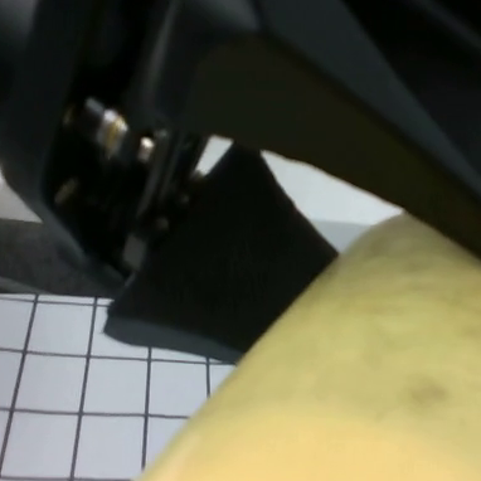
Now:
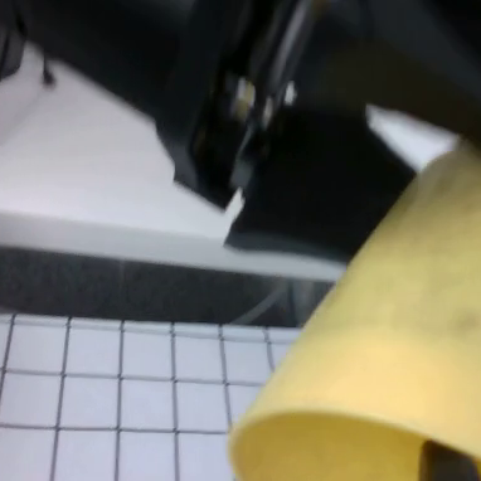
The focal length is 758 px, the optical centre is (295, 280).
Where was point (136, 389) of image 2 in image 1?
[166, 372]
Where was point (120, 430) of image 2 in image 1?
[148, 415]
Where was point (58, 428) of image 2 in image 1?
[81, 414]
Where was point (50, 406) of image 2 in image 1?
[74, 389]
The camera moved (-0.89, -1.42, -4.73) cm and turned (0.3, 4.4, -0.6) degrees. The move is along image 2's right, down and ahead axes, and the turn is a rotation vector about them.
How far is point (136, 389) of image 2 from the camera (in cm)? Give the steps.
In image 1: (166, 372)
Lens distortion: small
Corrected for the turn = (166, 372) rotated by (-0.3, -4.4, 0.6) degrees = (104, 376)
Parallax in x = 104 - 136 = -32 px
Pixels from centre = 104 - 295 = -191 px
Depth = (focal length × move right - pixels from centre × move ahead) / parallax = (758 × (-0.89) - (-191) × (-4.73)) / (-32) = (-674.62 - 903.43) / (-32) = -1578.05 / (-32) = 49.3 cm
